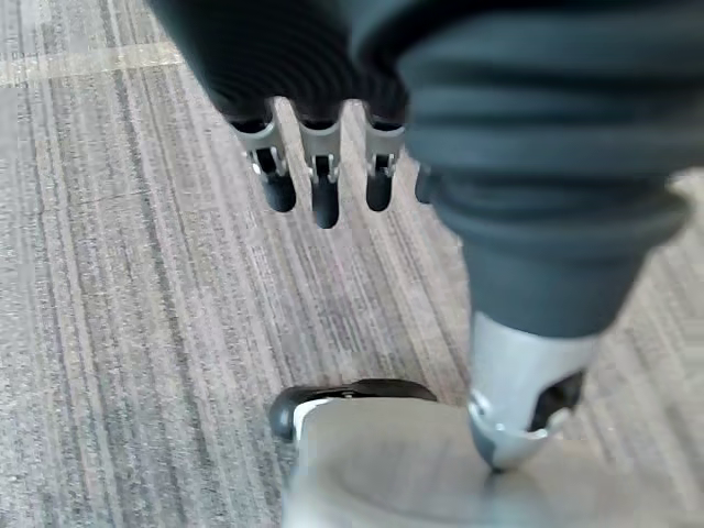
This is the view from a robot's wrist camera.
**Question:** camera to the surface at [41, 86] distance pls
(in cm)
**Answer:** approx. 43.6 centimetres

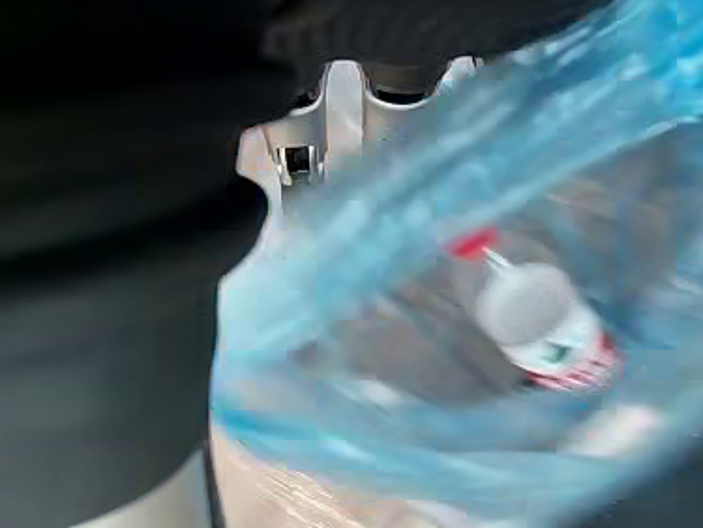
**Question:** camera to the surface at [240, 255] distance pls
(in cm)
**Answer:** approx. 7.1 centimetres

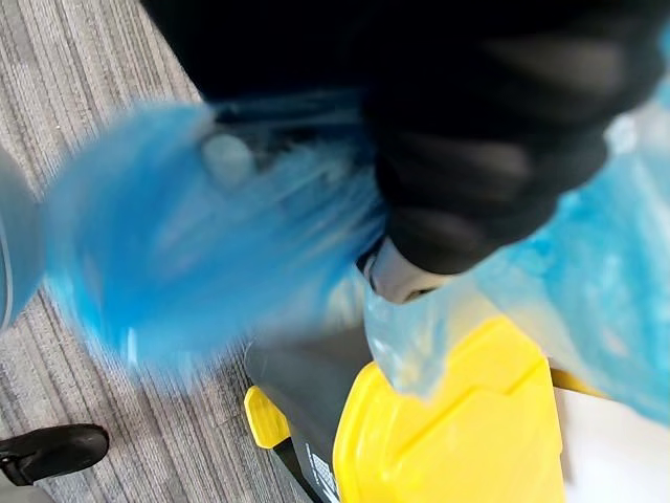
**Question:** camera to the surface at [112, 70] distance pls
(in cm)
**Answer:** approx. 51.7 centimetres

